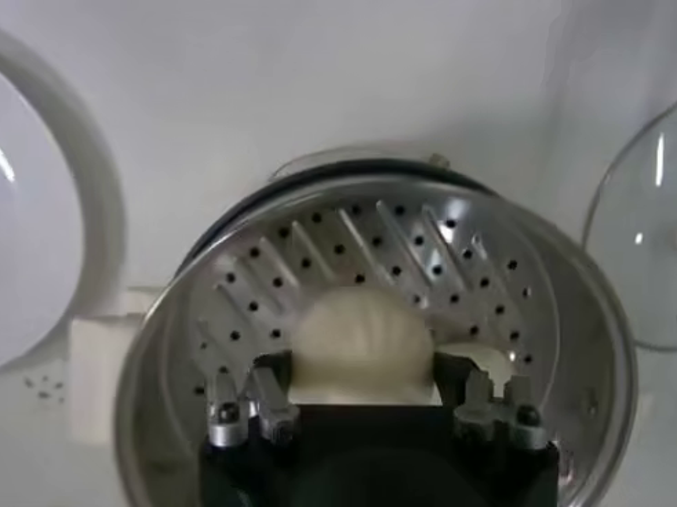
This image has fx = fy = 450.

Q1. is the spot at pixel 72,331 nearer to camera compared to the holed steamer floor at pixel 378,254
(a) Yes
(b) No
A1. a

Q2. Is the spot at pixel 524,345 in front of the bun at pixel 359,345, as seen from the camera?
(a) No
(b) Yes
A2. a

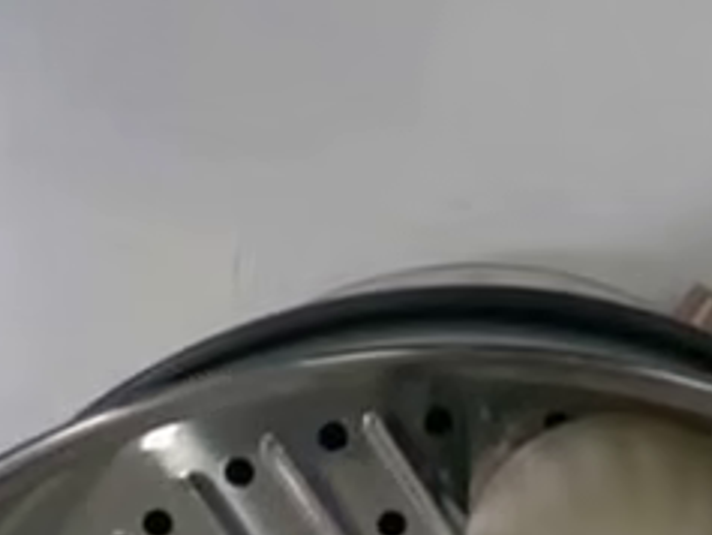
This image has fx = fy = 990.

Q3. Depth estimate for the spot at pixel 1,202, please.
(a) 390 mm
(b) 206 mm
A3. a

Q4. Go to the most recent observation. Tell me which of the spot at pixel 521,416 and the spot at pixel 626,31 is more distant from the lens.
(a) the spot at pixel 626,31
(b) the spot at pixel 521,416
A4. a

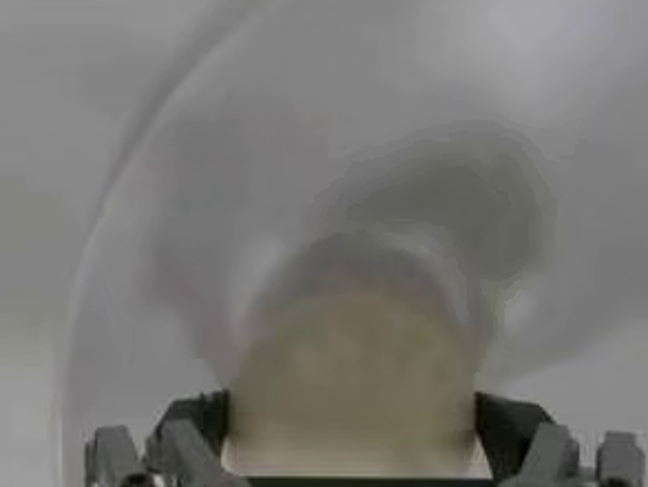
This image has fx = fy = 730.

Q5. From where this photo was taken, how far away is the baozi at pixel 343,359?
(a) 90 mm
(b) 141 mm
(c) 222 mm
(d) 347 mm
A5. c

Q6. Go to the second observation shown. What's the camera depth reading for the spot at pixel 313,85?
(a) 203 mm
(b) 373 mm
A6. b

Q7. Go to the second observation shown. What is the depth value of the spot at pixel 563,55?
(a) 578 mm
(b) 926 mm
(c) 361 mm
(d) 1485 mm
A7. c

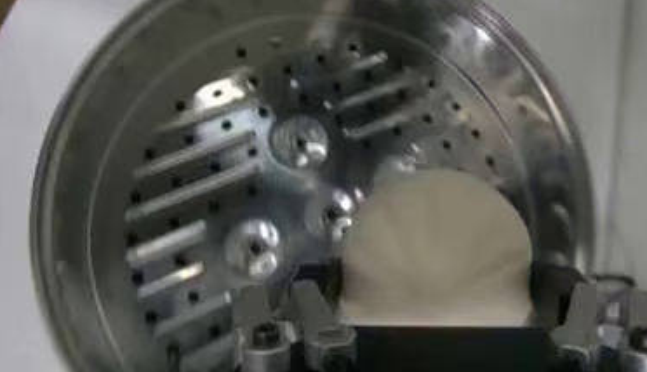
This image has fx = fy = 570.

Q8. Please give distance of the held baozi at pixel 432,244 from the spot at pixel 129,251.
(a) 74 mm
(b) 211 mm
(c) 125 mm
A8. b

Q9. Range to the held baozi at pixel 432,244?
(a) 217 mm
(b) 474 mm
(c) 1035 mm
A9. a

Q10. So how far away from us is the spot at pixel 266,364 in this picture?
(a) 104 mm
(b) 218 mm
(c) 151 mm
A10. c

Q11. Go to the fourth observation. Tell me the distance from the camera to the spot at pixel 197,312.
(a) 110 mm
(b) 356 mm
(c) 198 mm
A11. b

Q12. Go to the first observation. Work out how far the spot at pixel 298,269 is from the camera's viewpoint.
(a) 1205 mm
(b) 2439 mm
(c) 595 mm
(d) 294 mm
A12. d

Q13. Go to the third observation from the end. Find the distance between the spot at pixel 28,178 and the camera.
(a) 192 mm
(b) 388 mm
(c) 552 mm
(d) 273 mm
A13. b

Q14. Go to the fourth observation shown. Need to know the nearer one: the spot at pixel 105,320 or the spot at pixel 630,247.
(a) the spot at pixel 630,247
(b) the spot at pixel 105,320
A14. b

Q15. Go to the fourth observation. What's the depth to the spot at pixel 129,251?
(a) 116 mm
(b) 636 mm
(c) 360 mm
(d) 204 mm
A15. c

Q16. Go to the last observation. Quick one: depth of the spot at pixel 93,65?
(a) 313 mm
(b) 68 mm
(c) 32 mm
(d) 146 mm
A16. a

